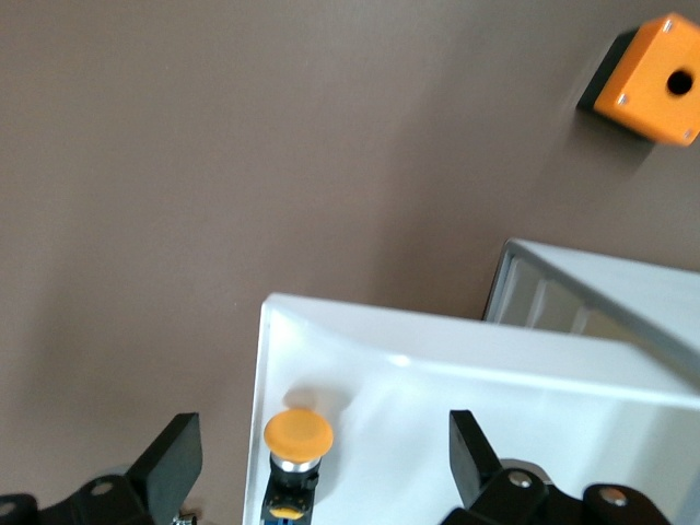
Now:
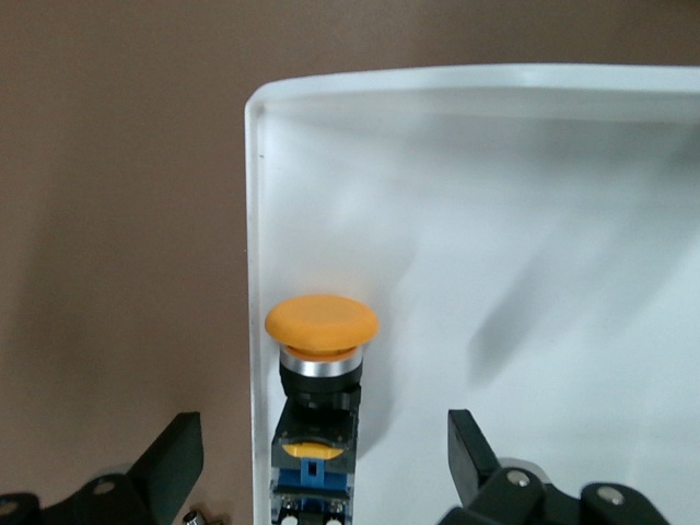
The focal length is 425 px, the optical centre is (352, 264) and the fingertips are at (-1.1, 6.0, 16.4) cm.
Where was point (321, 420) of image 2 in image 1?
[293, 492]
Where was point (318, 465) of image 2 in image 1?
[289, 520]
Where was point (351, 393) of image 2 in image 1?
[313, 479]
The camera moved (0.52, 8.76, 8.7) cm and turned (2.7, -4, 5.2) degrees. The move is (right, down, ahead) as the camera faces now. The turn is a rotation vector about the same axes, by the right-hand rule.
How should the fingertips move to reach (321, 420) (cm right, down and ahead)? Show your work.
Match in image 1: (293, 492)
Lens distortion: small
With the camera's turn undone = (293, 492) rotated by (-2.7, 4, -5.2) degrees = (344, 520)
Shift in y = 520 - 420 = 100 px
Pixels from centre = 520 - 264 = 256 px
Depth = (focal length * move down - pixels from centre * move ahead) / shift = (425 * 8.76 - 256 * 8.7) / 100 = (3723 - 2227.2) / 100 = 1495.8 / 100 = 15.0 cm
Right of the camera = (x - centre x) * depth / focal length = (321 - 352) * 15.0 / 425 = -1.1 cm
Down from the camera = (y - centre y) * depth / focal length = (420 - 264) * 15.0 / 425 = 5.5 cm
Offset = (right, down, depth) - fingertips = (-1.1, 5.5, 15.0) - (-1.1, 6.0, 16.4) = (0.0, -0.5, -1.4) cm
Between the fingers? yes
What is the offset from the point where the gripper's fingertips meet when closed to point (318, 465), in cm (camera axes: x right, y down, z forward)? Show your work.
Match in image 1: (289, 520)
Lens distortion: small
With the camera's turn undone = (289, 520) rotated by (-2.7, 4, -5.2) degrees = (342, 550)
Shift in y = 550 - 465 = 85 px
Pixels from centre = 550 - 264 = 286 px
Depth = (focal length * move down - pixels from centre * move ahead) / shift = (425 * 8.76 - 286 * 8.7) / 85 = (3723 - 2488.2) / 85 = 1234.8 / 85 = 14.5 cm
Right of the camera = (x - centre x) * depth / focal length = (318 - 352) * 14.5 / 425 = -1.2 cm
Down from the camera = (y - centre y) * depth / focal length = (465 - 264) * 14.5 / 425 = 6.9 cm
Offset = (right, down, depth) - fingertips = (-1.2, 6.9, 14.5) - (-1.1, 6.0, 16.4) = (-0.1, 0.9, -1.9) cm
Between the fingers? yes
